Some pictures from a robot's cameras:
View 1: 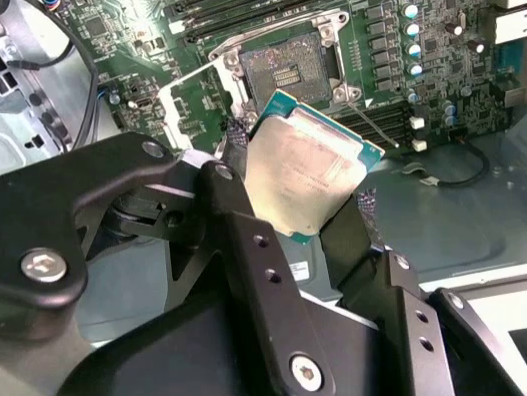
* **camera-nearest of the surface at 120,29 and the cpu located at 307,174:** the cpu located at 307,174
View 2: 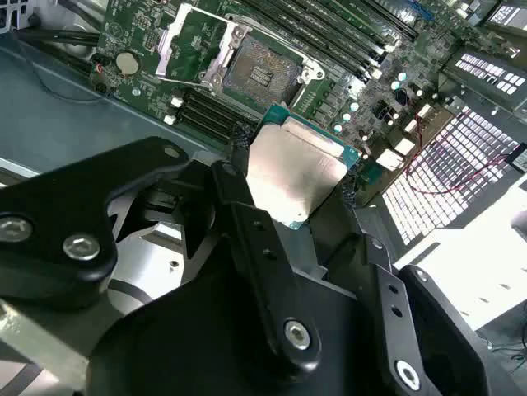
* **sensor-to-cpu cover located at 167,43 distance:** 246 mm
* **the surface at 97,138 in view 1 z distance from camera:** 348 mm
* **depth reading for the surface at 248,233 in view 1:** 87 mm
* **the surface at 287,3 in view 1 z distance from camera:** 269 mm
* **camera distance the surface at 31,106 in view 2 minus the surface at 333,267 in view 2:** 138 mm
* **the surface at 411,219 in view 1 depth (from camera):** 272 mm
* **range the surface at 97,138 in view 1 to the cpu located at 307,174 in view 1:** 264 mm
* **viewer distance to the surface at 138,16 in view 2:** 280 mm
